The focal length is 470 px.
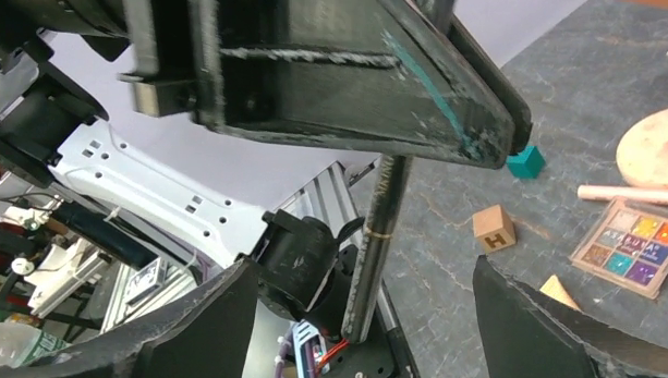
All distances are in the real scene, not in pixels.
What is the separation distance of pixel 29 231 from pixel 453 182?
3.796ft

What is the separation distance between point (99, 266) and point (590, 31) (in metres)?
1.201

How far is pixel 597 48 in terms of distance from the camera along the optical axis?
0.536 metres

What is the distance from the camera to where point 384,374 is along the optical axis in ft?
1.393

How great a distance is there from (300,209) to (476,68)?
633 millimetres

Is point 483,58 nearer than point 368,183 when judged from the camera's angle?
Yes

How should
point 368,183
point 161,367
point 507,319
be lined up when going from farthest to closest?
1. point 368,183
2. point 507,319
3. point 161,367

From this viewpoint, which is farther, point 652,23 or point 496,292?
point 652,23

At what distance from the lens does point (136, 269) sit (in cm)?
99.1

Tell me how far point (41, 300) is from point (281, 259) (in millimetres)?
1107

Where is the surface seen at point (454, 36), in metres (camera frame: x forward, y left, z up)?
(0.123, -0.032, 0.040)

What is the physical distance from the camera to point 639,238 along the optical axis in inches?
13.70

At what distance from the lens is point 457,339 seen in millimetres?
408

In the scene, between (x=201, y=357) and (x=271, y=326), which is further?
(x=271, y=326)

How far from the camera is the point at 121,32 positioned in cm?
17.6

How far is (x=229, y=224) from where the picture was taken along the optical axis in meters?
0.428

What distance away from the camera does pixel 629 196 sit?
37.7 cm

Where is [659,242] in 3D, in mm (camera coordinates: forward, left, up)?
(337, -248, -40)

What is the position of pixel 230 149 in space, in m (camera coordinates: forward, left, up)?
(0.734, 0.155, 0.058)

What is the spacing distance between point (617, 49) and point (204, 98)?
533mm

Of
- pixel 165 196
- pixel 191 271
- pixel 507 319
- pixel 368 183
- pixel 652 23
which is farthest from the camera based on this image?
pixel 191 271

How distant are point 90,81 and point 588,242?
62.2 centimetres

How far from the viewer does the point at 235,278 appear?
127mm
